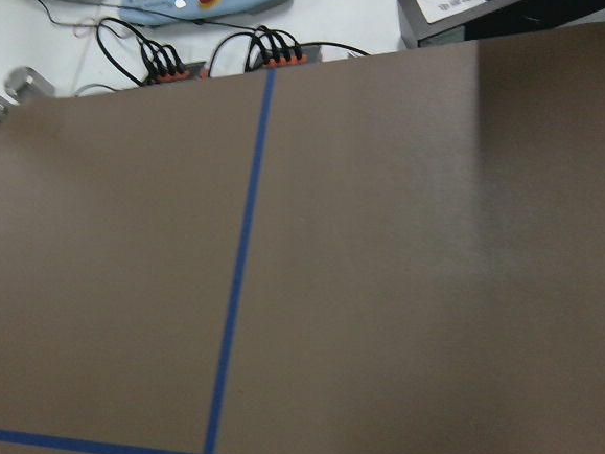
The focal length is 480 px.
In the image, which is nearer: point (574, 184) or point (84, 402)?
point (574, 184)

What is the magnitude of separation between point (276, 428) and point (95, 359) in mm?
172

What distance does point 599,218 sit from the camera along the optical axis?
0.374 metres

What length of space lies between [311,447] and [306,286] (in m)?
0.122

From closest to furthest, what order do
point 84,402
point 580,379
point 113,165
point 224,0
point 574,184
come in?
point 580,379
point 574,184
point 84,402
point 113,165
point 224,0

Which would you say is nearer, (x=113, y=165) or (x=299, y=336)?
(x=299, y=336)

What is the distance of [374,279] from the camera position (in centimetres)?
39.4

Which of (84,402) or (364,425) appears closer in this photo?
(364,425)

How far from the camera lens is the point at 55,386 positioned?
42.1 cm

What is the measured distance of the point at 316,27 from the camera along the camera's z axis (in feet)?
1.938

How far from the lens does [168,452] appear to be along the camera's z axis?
15.07 inches

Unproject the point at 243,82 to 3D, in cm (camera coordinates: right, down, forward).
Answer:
(-5.9, -14.6, 48.5)

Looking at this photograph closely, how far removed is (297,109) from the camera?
462 mm

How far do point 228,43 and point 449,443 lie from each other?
1.693 feet

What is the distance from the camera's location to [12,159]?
51.5 centimetres

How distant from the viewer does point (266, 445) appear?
37.0cm

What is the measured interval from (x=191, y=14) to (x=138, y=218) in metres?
0.329

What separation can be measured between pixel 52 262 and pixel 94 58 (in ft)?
1.149

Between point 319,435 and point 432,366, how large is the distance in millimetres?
99

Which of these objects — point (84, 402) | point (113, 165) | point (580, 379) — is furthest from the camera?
point (113, 165)

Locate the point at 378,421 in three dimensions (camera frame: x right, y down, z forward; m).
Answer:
(0.056, 0.143, 0.360)

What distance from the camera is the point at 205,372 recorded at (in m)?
0.397

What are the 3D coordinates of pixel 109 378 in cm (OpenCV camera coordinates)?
(-16.6, 13.0, 41.3)
